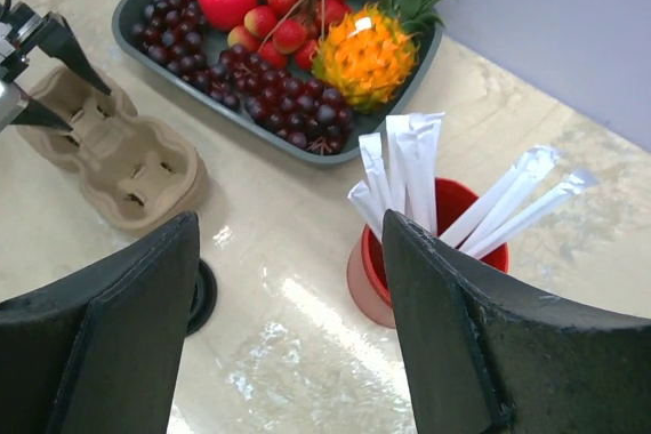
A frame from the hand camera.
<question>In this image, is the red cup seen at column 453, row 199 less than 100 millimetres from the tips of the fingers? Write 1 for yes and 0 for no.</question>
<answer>0</answer>
